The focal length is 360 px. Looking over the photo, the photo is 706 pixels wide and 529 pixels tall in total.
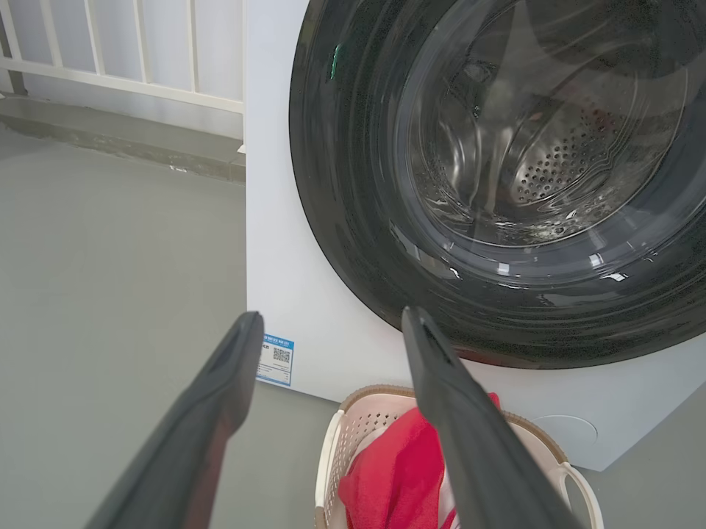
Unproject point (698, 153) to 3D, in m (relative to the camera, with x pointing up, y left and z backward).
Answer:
(0.095, -0.295, -0.302)

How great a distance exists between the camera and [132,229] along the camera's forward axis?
90.3 cm

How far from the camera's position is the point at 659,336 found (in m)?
0.337

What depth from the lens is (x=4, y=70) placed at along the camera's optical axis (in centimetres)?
113.4

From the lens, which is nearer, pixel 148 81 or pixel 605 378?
pixel 605 378

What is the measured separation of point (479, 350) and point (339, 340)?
0.179 metres

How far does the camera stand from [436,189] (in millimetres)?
375

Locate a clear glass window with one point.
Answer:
[557, 132]

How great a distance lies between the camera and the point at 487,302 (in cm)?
38.4

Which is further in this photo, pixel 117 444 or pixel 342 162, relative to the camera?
pixel 117 444

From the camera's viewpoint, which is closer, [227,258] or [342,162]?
[342,162]

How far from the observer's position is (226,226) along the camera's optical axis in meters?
0.980

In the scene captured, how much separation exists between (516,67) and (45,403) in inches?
28.69

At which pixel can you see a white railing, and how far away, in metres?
(94, 51), 1.023 metres

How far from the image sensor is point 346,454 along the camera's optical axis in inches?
17.17

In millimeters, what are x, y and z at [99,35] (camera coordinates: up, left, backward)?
(683, 754, -1007)

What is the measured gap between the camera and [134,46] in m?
1.011

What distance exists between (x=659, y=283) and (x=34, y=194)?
1.363 m

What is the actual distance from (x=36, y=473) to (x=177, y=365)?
218 millimetres
